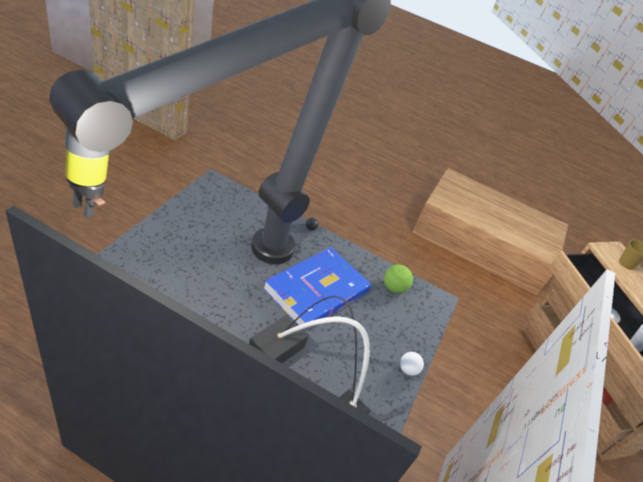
farther target (point (378, 18), the book at (316, 286)): The book at (316, 286)
point (438, 292) z distance from camera: 5.2 feet
distance to point (331, 220) minus distance to point (258, 251): 4.5 feet
the ball at (411, 363) depth value: 4.3 feet
camera depth of point (22, 297): 7.0 feet
range to point (278, 350): 4.1 feet
